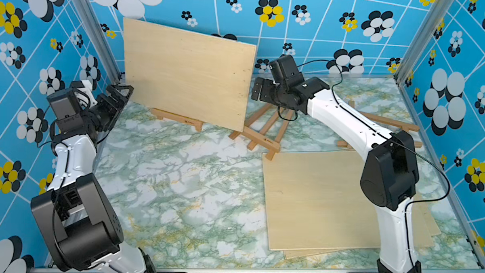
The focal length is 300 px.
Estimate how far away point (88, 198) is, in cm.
45.8
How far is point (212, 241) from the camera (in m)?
0.828
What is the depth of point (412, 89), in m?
1.193
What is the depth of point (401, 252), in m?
0.613
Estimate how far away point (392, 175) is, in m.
0.534
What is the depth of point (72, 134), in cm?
63.1
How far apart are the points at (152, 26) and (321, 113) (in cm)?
61.1
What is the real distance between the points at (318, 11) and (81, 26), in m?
0.825
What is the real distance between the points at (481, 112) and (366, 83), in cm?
40.3
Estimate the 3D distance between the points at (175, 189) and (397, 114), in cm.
83.8
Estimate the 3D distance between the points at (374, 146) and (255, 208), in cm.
46.2
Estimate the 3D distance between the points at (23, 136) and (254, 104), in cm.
72.2
